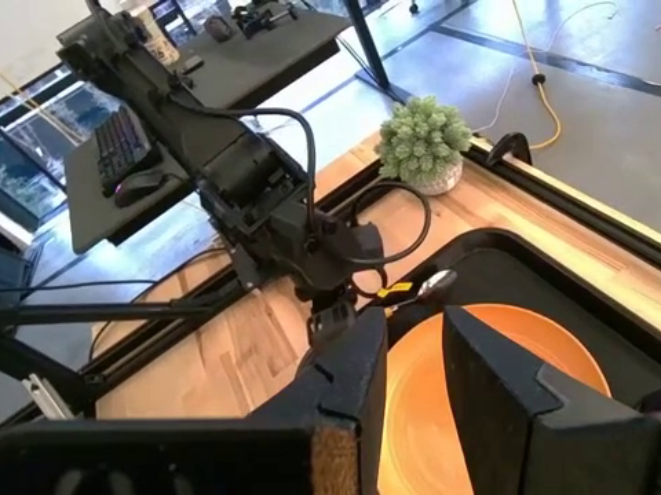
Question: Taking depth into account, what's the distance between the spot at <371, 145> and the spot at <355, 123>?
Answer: Best guess: 189.0 centimeters.

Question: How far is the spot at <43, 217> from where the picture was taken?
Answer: About 349.5 centimeters.

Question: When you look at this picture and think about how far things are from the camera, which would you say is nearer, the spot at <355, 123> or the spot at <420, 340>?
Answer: Looks like the spot at <420, 340>.

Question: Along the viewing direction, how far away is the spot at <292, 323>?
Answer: I'd say 67.3 centimeters.

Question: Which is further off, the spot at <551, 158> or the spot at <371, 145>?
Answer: The spot at <551, 158> is farther.

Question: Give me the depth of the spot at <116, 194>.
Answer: Estimated at 102.1 centimeters.

